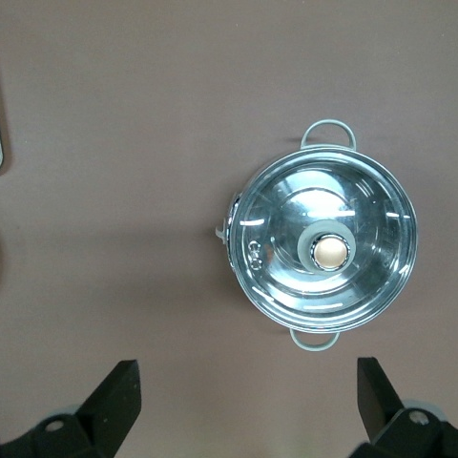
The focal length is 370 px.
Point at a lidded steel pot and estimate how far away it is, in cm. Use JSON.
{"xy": [321, 250], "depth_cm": 42.3}
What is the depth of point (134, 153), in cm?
57.9
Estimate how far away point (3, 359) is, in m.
0.625
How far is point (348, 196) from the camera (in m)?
0.568
